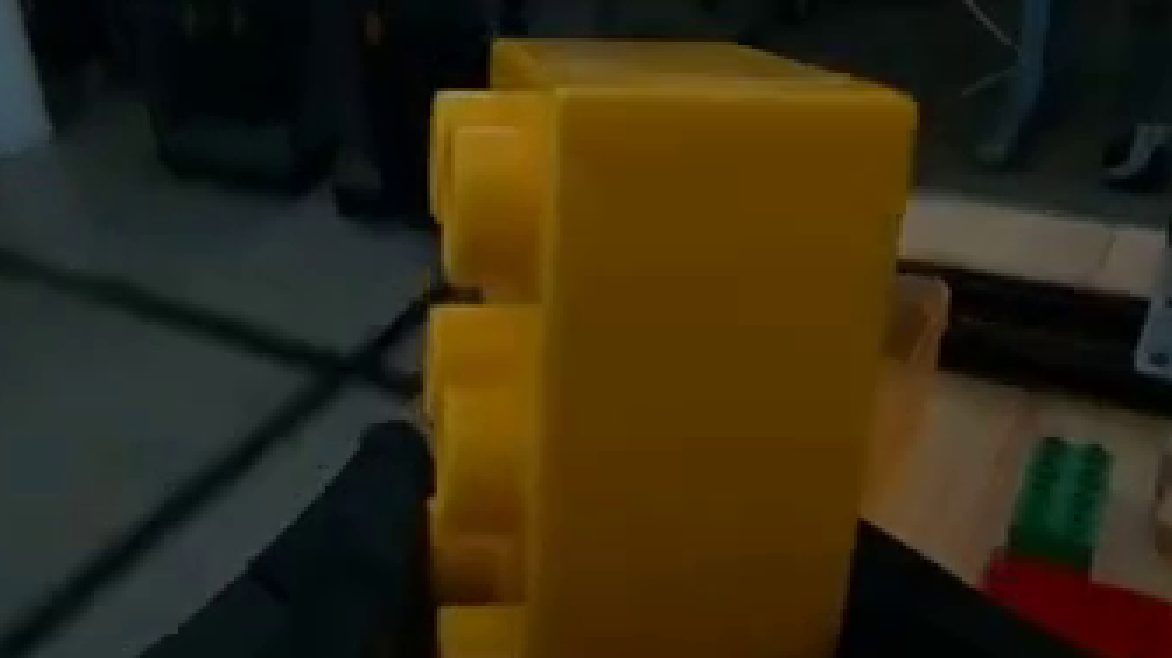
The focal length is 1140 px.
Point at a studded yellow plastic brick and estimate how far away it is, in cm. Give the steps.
Location: (662, 460)
Edge pixels: (434, 475), (864, 478)
Apparent size = √((864 - 434)² + (478 - 475)²) = 430 px
Real size ≈ 2.7 cm
Distance from the camera = focal length × real size / apparent size = 1140 × 2.7 / 430 = 7.2 cm
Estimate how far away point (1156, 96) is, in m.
2.627
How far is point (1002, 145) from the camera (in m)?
2.553
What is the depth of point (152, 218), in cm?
290.4
